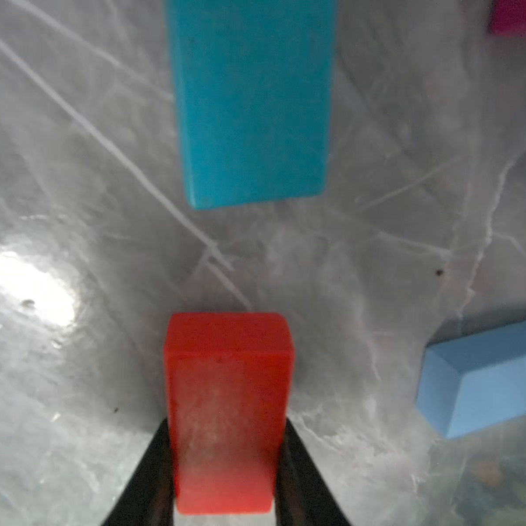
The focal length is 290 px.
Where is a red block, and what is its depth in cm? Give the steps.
Location: (227, 353)
Edge pixels: (168, 413), (285, 413)
Span in pixels = 285 − 168 = 117 px
Actual span ≈ 2.9 cm
Depth = focal length × actual span / span in pixels = 290 × 2.9 / 117 = 7.2 cm
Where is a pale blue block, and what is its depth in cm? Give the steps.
Location: (495, 375)
Edge pixels: (501, 327), (524, 414)
Span in pixels = √((524 − 501)² + (414 − 327)²) = 90 px
Actual span ≈ 3.1 cm
Depth = focal length × actual span / span in pixels = 290 × 3.1 / 90 = 10.0 cm
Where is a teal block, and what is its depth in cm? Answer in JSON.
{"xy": [250, 50], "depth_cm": 5.1}
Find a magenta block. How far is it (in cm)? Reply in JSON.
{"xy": [519, 17], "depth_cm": 6.6}
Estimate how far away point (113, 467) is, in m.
0.097
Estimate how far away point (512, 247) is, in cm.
9.8
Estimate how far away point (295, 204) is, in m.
0.078
